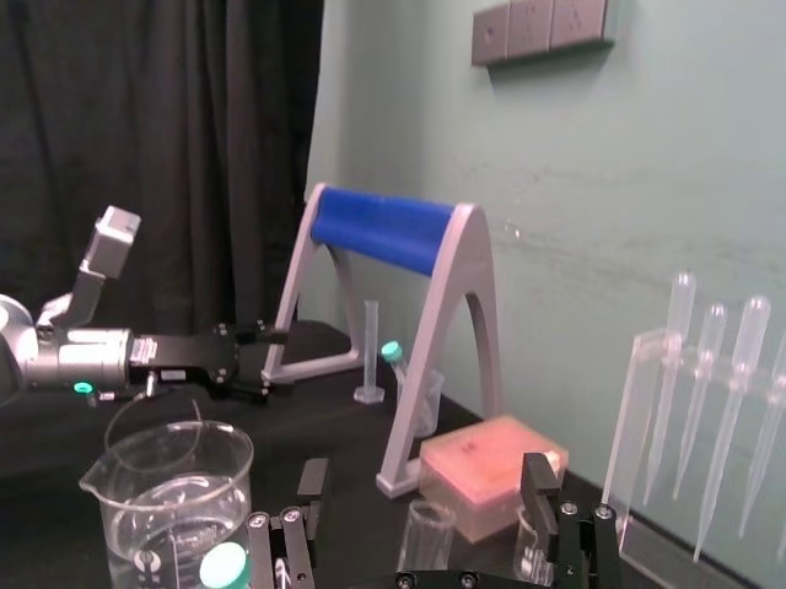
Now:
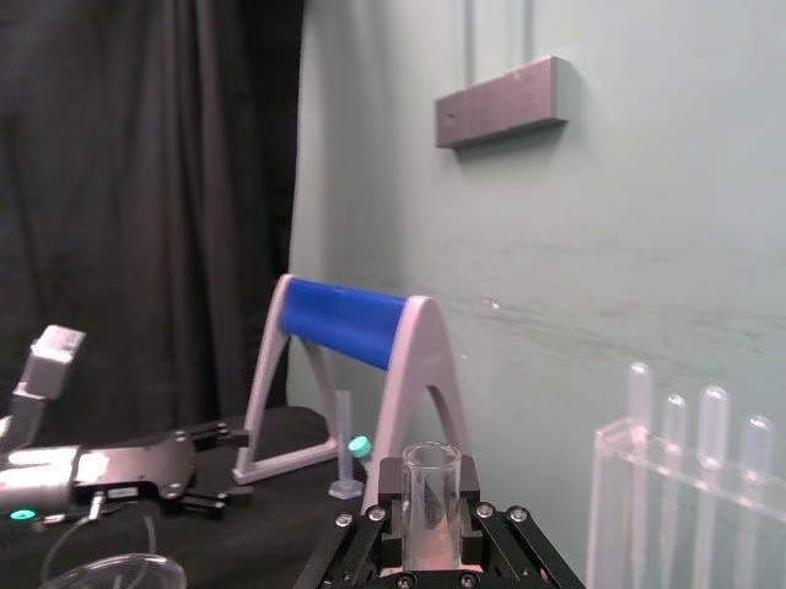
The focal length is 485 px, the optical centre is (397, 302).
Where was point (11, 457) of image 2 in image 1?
[70, 334]
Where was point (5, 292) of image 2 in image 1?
[21, 192]
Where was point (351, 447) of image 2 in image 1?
[384, 351]
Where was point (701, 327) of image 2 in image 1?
[727, 260]
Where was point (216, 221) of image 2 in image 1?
[239, 130]
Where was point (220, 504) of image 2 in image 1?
[265, 391]
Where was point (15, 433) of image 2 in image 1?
[75, 311]
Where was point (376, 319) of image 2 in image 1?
[419, 226]
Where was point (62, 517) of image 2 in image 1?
[114, 396]
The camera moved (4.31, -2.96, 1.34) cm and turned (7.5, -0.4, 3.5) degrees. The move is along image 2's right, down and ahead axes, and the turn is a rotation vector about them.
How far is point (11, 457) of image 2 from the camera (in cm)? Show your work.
Same point in image 1: (70, 334)
Lens distortion: small
Without the rotation = (70, 334) rotated by (-7.5, 0.4, -3.5) degrees = (73, 419)
Shift in x = 73 − 11 = 62 px
Pixels from centre = 73 − 397 = -324 px
Depth = (focal length × move right − pixels from centre × move ahead) ÷ shift = (485 × 4.31 − (-324) × 1.34) ÷ 62 = (2090.35 − (-434.16)) ÷ 62 = 2524.51 ÷ 62 = 40.7 cm
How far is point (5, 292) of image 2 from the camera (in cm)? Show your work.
Same point in image 1: (21, 192)
Lens distortion: small
Without the rotation = (21, 192) rotated by (-7.5, 0.4, -3.5) degrees = (29, 280)
Shift in x = 29 − 5 = 24 px
Pixels from centre = 29 − 397 = -368 px
Depth = (focal length × move right − pixels from centre × move ahead) ÷ shift = (485 × 4.31 − (-368) × 1.34) ÷ 24 = (2090.35 − (-493.12)) ÷ 24 = 2583.47 ÷ 24 = 107.6 cm
